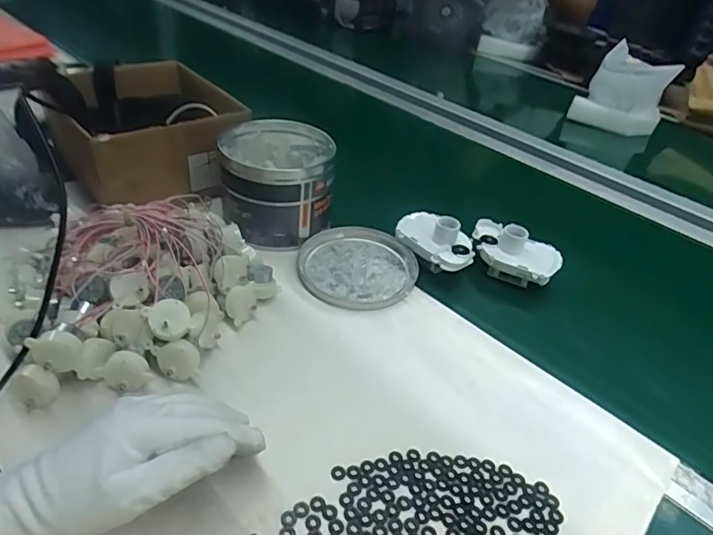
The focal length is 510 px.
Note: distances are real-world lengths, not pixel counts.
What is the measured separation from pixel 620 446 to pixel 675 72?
81.3cm

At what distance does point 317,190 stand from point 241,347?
187 millimetres

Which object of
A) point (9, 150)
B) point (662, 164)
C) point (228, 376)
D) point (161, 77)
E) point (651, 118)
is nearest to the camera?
point (228, 376)

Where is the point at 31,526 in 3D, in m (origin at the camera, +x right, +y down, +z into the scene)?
(-0.182, 0.145, 0.284)

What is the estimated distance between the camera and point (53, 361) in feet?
1.230

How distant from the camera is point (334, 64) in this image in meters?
1.082

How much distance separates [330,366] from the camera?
0.446m

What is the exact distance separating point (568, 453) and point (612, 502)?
43 mm

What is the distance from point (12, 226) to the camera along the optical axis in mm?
544

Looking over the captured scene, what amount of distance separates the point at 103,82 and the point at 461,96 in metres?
1.111

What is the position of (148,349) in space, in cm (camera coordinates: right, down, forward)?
(-16.7, 6.6, 40.9)

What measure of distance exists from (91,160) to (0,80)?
37.0 centimetres

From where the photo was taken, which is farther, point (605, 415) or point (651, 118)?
point (651, 118)

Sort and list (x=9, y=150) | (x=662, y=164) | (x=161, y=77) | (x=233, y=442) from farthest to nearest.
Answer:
(x=662, y=164) > (x=161, y=77) > (x=9, y=150) > (x=233, y=442)

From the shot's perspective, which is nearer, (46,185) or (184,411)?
(184,411)

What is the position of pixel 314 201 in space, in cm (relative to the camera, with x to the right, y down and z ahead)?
(-4.6, -7.2, 55.3)

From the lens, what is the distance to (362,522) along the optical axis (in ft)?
1.128

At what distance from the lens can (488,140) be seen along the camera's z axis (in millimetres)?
892

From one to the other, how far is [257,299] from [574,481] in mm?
313

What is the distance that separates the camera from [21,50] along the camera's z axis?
87.5cm

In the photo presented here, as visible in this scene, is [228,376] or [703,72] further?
[703,72]

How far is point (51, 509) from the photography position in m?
0.283

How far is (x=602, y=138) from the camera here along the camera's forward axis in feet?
3.441
